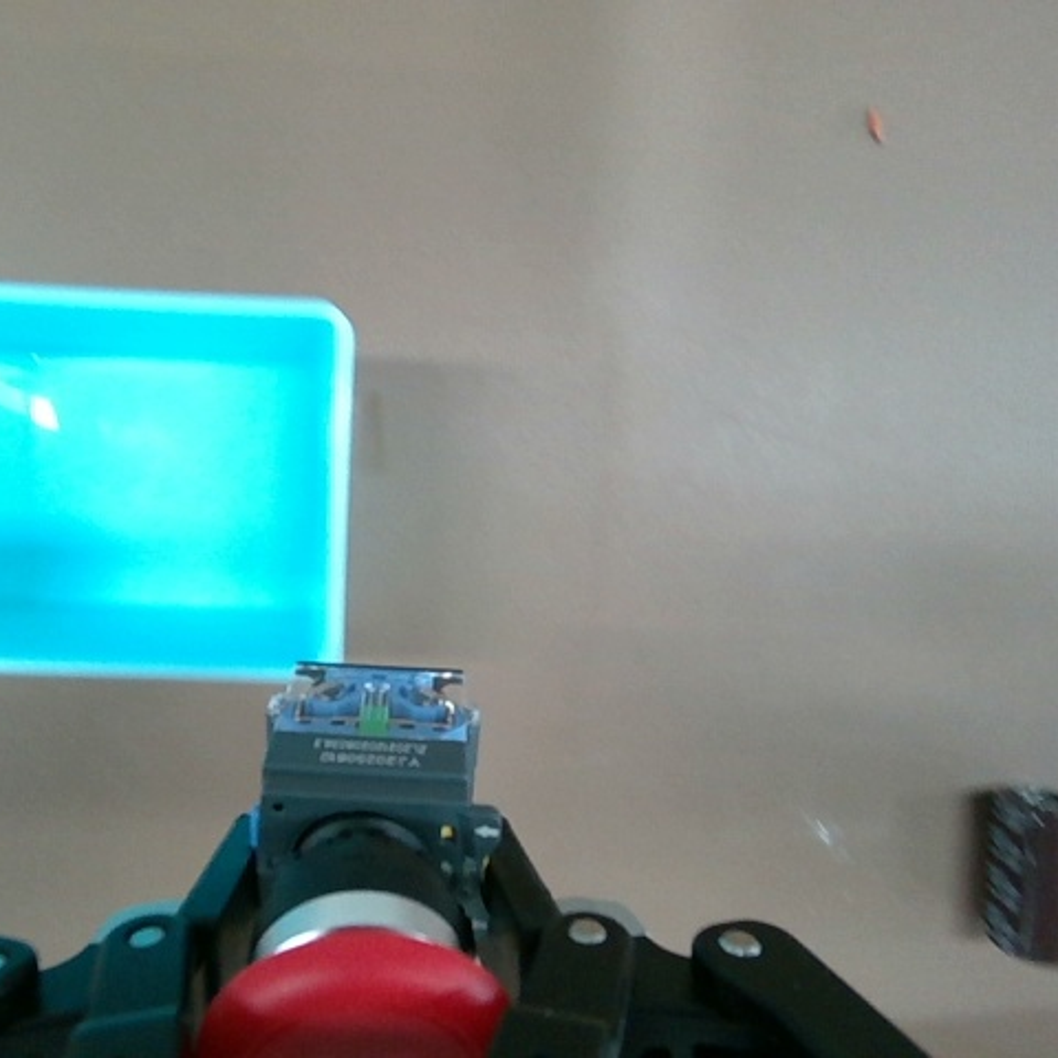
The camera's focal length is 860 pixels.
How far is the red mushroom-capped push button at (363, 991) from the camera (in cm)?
9.7
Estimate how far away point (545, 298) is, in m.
0.316
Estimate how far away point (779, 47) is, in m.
0.315
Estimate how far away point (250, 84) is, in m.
0.302
